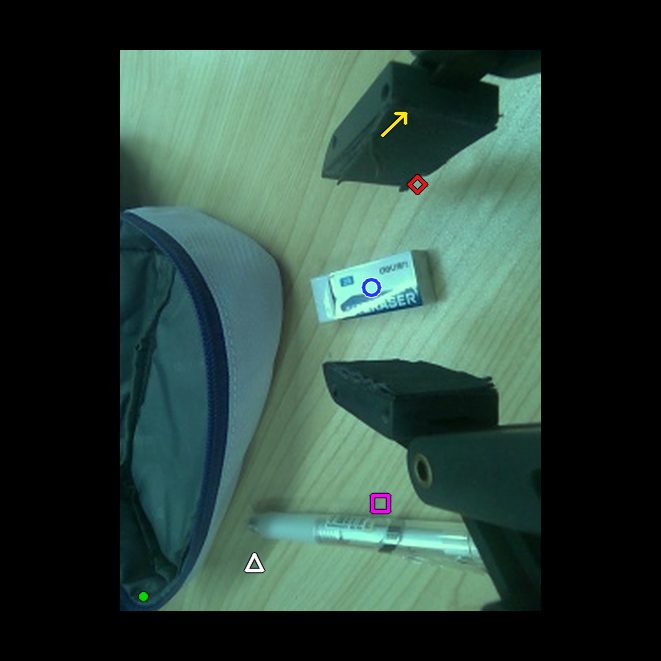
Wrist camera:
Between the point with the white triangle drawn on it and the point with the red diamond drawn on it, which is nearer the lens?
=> point with the red diamond drawn on it
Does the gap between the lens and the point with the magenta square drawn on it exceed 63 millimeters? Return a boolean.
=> true
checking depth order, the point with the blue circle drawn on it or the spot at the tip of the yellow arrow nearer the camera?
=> spot at the tip of the yellow arrow
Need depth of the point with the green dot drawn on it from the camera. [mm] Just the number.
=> 221
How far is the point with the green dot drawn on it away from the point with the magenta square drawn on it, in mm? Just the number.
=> 160
